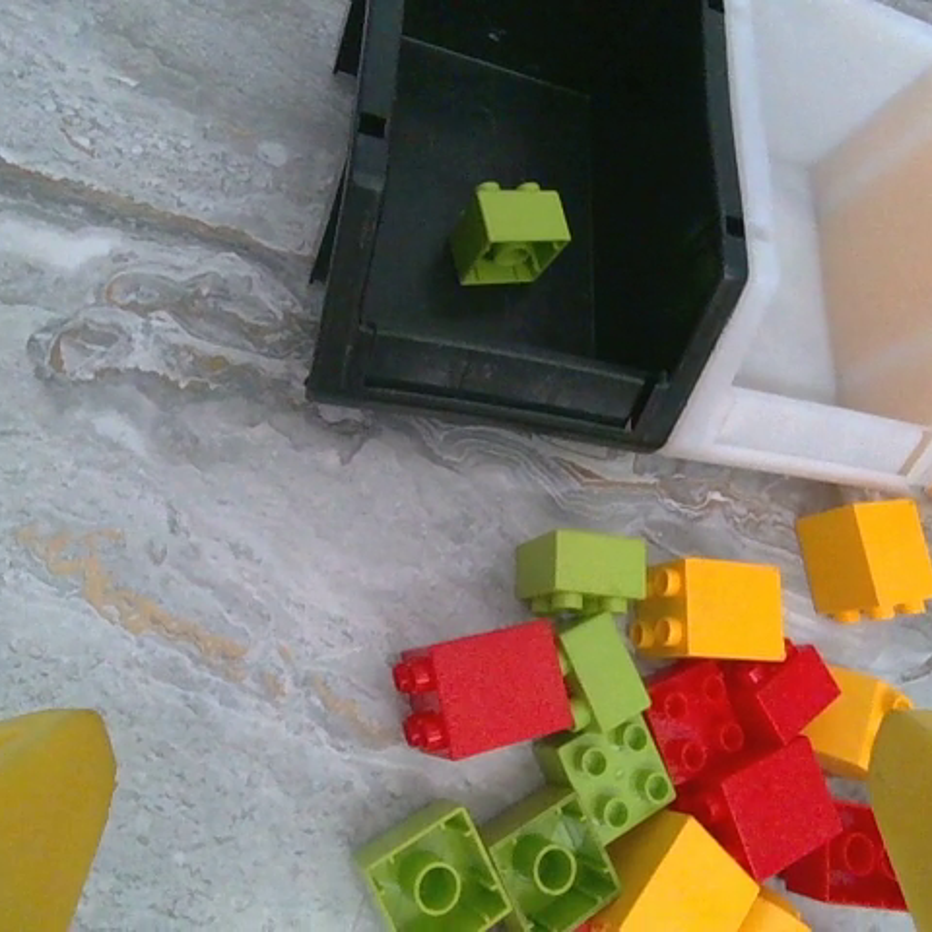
With a horizontal ruler's zero at the left edge of the photo, which has the smaller reading, the small red plastic brick at pixel (484, 690) or the orange-yellow brick at pixel (843, 732)?
the small red plastic brick
Once the image is turned upside down by a half-turn rotation, is the small red plastic brick at pixel (484, 690) on the left or right of the orange-yellow brick at pixel (843, 732)?
right
